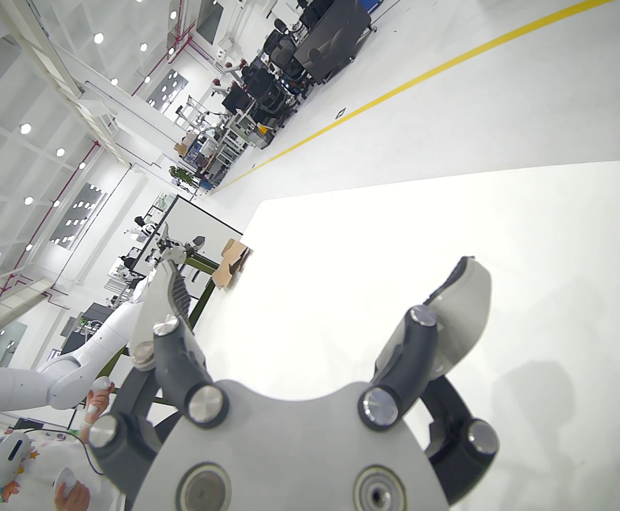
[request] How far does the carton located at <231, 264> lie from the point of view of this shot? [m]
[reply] 0.72
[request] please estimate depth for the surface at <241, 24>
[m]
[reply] 4.79
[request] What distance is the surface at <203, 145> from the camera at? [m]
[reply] 4.76
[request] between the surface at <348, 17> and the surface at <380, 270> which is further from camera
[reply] surface at <348, 17>
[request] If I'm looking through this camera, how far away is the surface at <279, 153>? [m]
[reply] 3.37
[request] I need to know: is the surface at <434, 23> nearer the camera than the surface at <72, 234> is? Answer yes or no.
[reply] yes
